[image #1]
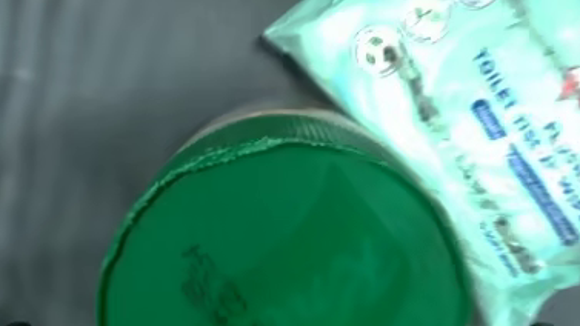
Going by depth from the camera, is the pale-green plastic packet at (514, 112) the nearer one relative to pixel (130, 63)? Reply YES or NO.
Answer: YES
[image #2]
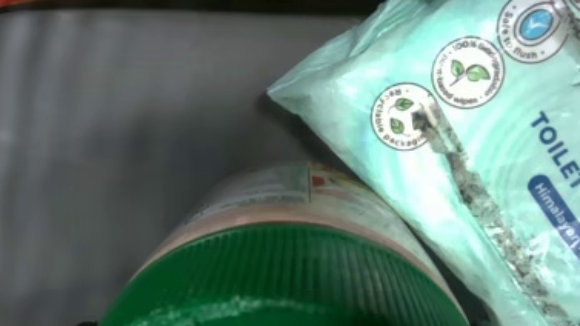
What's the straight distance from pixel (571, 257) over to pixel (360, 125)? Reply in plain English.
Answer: roughly 5.3 cm
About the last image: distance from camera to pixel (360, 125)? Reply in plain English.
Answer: 11.0 cm from the camera.
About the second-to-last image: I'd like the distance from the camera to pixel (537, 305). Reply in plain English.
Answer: Estimated at 15.2 cm.
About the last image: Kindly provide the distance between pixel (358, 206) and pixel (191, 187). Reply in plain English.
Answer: It's about 5.9 cm.
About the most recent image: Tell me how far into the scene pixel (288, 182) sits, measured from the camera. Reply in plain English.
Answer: It's roughly 10.6 cm from the lens.
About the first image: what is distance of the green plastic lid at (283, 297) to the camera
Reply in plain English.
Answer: 8.4 cm or so.
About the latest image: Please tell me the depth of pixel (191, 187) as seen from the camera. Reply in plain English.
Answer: Roughly 14.0 cm from the viewpoint.
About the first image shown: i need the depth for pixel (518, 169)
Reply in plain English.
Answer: Depth: 13.8 cm.
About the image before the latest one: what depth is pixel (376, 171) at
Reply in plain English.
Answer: Depth: 8.1 cm.
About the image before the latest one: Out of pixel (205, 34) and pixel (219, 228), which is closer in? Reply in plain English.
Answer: That's pixel (219, 228).
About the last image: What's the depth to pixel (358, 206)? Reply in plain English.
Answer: It's 9.7 cm away.
